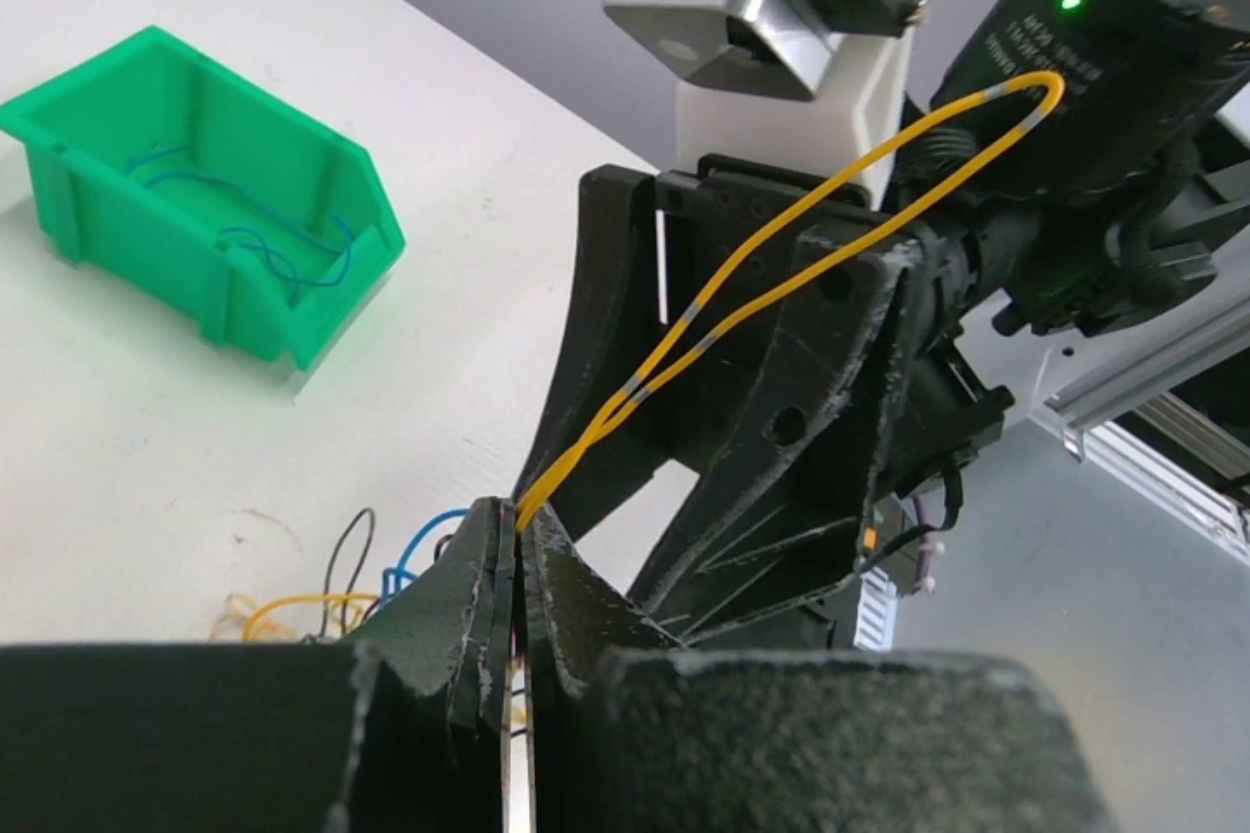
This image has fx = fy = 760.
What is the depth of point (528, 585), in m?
0.097
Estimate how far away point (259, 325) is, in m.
0.398
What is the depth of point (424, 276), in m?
0.506
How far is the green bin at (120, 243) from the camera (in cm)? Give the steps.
Actual size ≈ 13.1 cm
Opposite edges: (136, 285), (254, 85)
Apparent size = √((254 − 136)² + (285 − 85)²) = 232 px
Depth = focal length × actual size ÷ apparent size = 760 × 13.1 ÷ 232 = 42.9 cm
